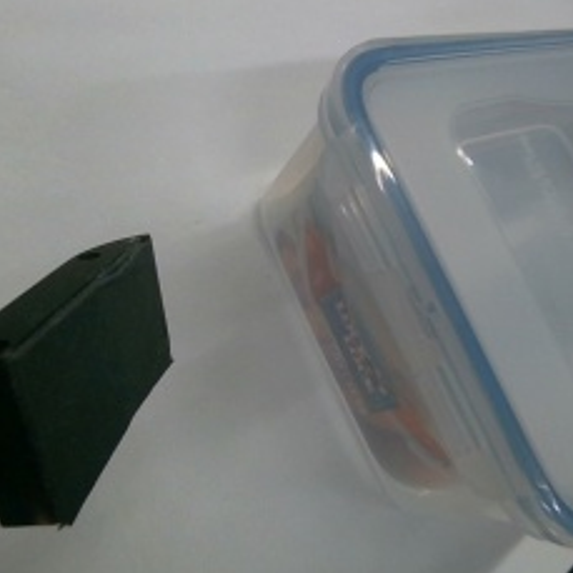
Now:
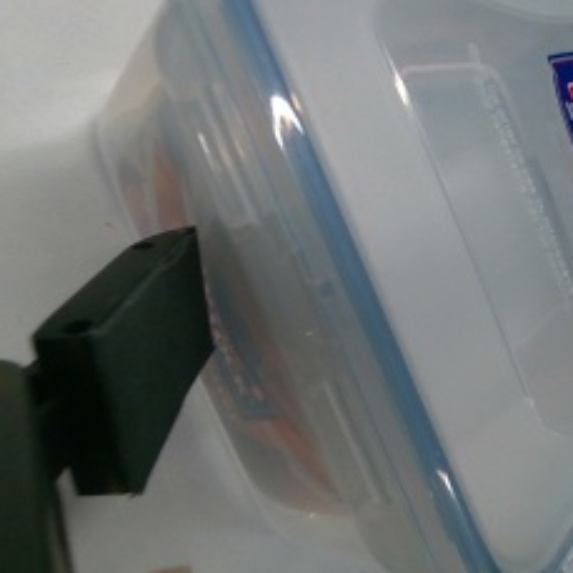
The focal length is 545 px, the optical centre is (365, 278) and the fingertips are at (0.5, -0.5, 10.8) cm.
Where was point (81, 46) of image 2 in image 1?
[249, 153]
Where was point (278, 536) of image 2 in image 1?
[401, 508]
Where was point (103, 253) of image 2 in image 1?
[263, 302]
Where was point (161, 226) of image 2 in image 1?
[309, 276]
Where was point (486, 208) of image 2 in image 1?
[543, 249]
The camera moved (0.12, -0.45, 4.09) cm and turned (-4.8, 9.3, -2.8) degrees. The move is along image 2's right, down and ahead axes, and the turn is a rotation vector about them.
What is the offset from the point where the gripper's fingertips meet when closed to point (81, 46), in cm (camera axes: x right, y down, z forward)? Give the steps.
Match in image 1: (249, 153)
Lens distortion: small
Without the rotation = (249, 153) rotated by (4.8, -9.3, 2.8) degrees = (156, 88)
Disparity in x = 156 - 81 = 75 px
Pixels from centre = 156 - 365 = -209 px
Depth = (focal length * move right - pixels from centre * move ahead) / disparity = (545 * 0.12 - (-209) * 4.09) / 75 = (65.4 - (-854.81)) / 75 = 920.21 / 75 = 12.3 cm
Right of the camera = (x - centre x) * depth / focal length = (81 - 365) * 12.3 / 545 = -6.4 cm
Down from the camera = (y - centre y) * depth / focal length = (46 - 278) * 12.3 / 545 = -5.2 cm
Offset = (right, down, depth) - fingertips = (-6.4, -5.2, 12.3) - (0.5, -0.5, 10.8) = (-6.9, -4.7, 1.5) cm
Would the fingertips close on that exact spot? no
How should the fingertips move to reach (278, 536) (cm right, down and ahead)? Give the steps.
Match in image 1: (401, 508)
Lens distortion: small
Without the rotation = (401, 508) rotated by (4.8, -9.3, 2.8) degrees = (303, 456)
Disparity in y = 456 - 536 = -80 px
Pixels from centre = 456 - 278 = 178 px
Depth = (focal length * move down - pixels from centre * move ahead) / disparity = (545 * (-0.45) - 178 * 4.09) / (-80) = (-245.25 - 728.02) / (-80) = -973.27 / (-80) = 12.2 cm
Right of the camera = (x - centre x) * depth / focal length = (278 - 365) * 12.2 / 545 = -1.9 cm
Down from the camera = (y - centre y) * depth / focal length = (536 - 278) * 12.2 / 545 = 5.8 cm
Offset = (right, down, depth) - fingertips = (-1.9, 5.8, 12.2) - (0.5, -0.5, 10.8) = (-2.4, 6.3, 1.4) cm
Would the fingertips close on that exact spot? no
